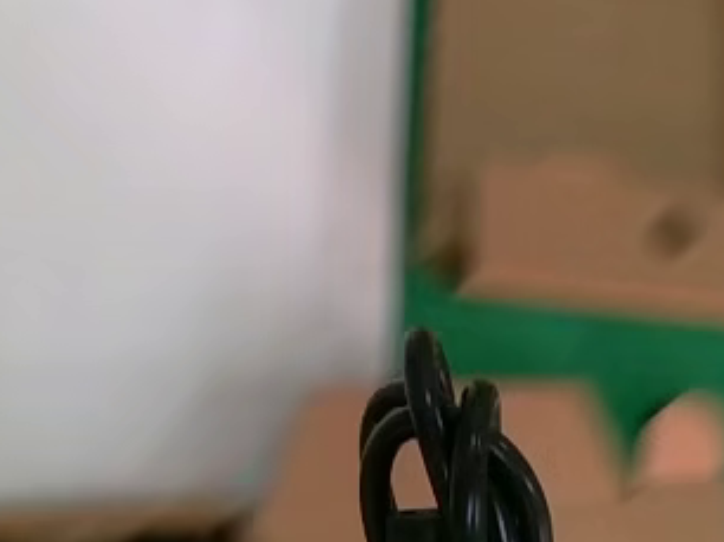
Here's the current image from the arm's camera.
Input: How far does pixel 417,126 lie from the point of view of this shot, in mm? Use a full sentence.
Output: Looking through the camera, pixel 417,126 is about 401 mm away.
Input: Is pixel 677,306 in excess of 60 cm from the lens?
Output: No
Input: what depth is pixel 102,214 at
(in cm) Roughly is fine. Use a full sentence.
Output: From the viewpoint of this photo, pixel 102,214 is 37 cm away.
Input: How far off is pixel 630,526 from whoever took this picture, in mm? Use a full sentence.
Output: Seen from the camera, pixel 630,526 lies at a depth of 381 mm.
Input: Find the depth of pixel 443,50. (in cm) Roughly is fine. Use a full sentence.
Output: Pixel 443,50 appears at a camera distance of 41 cm.
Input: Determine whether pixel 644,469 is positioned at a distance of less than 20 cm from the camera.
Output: No
